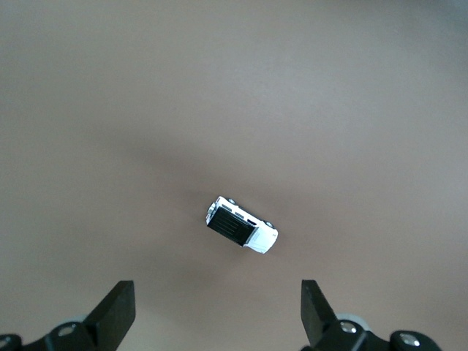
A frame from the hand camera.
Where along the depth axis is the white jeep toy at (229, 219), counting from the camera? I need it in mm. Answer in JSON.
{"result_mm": 465}
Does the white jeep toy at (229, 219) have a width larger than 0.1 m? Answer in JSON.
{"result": false}
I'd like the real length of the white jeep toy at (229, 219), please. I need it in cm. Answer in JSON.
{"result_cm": 13}
